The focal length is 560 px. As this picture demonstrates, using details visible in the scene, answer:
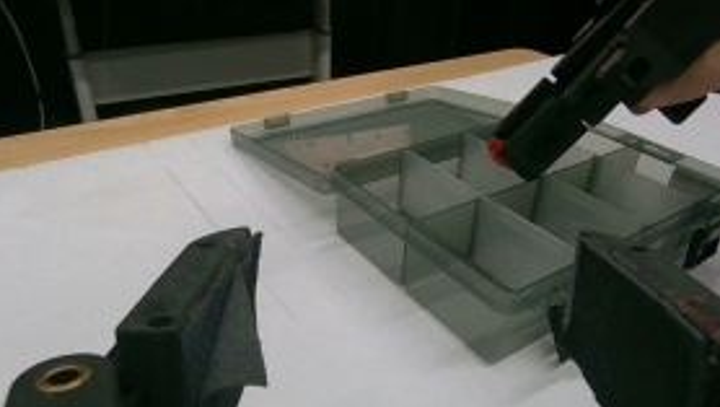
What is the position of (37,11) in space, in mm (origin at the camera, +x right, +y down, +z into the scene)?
(-835, -495, 1485)

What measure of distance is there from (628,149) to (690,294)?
0.303 m

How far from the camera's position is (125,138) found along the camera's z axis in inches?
18.11

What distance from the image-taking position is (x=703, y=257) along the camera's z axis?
1.009 feet

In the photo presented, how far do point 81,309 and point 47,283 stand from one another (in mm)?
30

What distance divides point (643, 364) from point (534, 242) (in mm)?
191

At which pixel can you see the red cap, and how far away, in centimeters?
(501, 154), 28.5 centimeters

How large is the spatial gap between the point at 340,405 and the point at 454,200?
131 millimetres

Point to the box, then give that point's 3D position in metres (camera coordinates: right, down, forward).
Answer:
(483, 244), at (0.064, 0.022, 0.291)

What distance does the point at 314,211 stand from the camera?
1.139ft

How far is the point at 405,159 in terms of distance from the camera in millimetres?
327

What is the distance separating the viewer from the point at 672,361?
72mm

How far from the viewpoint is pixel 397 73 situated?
62.0cm

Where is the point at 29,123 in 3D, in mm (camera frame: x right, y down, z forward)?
(-921, -222, 1578)

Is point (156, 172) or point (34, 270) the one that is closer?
point (34, 270)

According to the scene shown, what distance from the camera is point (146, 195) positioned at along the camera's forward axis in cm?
35.3

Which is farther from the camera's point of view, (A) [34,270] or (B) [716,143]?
(B) [716,143]

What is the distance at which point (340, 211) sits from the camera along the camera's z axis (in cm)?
31.6

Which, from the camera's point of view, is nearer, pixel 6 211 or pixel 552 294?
pixel 552 294
